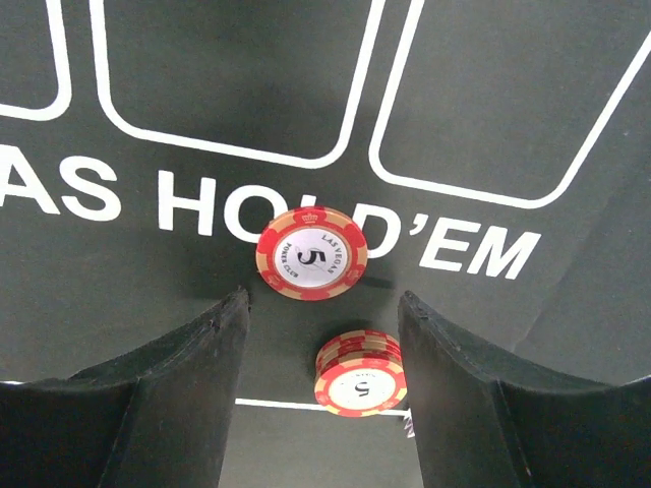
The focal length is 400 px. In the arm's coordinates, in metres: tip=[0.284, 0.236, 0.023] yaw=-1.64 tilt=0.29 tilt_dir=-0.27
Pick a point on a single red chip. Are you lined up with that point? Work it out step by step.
Single red chip: at (311, 253)
Where the gripper would land: (321, 292)
Gap right in the picture ≈ -0.003 m
Gap up in the picture ≈ 0.019 m
Picture right, in the arm's axes = (cos(yaw), sin(yaw)) = (cos(-1.64), sin(-1.64)) = (-0.069, -0.998)
Picture up, in the arm's axes = (-sin(yaw), cos(yaw)) = (0.998, -0.069)
Move = gap right * picture right + gap up * picture up = -0.003 * (-0.069, -0.998) + 0.019 * (0.998, -0.069) = (0.019, 0.002) m
New position = tip + move = (0.284, 0.236) + (0.019, 0.002) = (0.303, 0.238) m
Length of the move = sqrt(0.019^2 + 0.002^2) = 0.019 m
Lined up (within 0.02 m)? 0.019 < 0.02, so yes
